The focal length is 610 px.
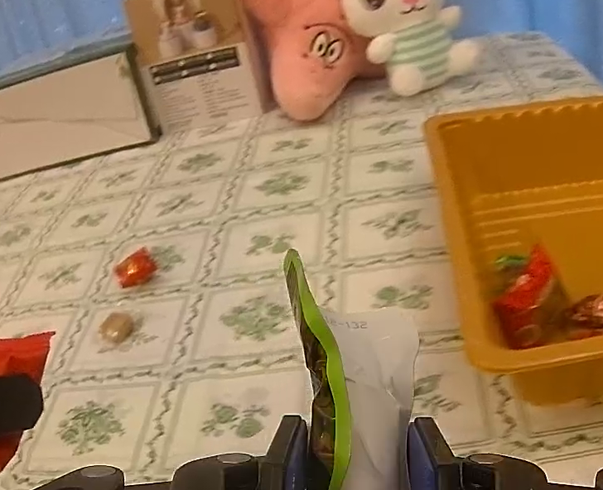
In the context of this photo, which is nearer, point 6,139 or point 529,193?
point 529,193

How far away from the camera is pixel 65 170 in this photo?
0.736 m

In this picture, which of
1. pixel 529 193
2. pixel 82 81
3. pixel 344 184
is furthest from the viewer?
pixel 82 81

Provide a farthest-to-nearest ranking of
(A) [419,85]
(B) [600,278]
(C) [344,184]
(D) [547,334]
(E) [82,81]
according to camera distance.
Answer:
(E) [82,81] > (A) [419,85] > (C) [344,184] > (B) [600,278] > (D) [547,334]

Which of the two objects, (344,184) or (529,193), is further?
(344,184)

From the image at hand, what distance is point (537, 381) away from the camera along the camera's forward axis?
0.276 metres

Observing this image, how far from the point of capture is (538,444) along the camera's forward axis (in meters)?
0.279

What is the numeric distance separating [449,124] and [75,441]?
1.133 ft

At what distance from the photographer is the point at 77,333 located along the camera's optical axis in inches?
17.74

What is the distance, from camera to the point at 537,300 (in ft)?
1.018

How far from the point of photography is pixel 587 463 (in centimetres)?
26.1

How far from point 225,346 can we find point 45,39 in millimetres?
941

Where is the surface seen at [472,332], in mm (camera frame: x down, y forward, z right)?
(39, 271, 77)

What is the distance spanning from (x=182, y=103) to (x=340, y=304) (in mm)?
414

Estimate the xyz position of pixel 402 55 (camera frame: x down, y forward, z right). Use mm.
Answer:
(-204, 639, 106)

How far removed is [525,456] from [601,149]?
10.91 inches

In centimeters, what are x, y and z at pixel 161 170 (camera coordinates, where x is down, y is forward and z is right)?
(-8.0, 65.2, -15.0)

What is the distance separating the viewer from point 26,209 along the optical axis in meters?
0.664

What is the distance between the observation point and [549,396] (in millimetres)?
289

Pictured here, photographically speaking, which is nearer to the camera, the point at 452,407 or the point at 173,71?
the point at 452,407

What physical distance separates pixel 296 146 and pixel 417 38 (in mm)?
178

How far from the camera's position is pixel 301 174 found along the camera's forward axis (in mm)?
563

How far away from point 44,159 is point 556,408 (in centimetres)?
67.7
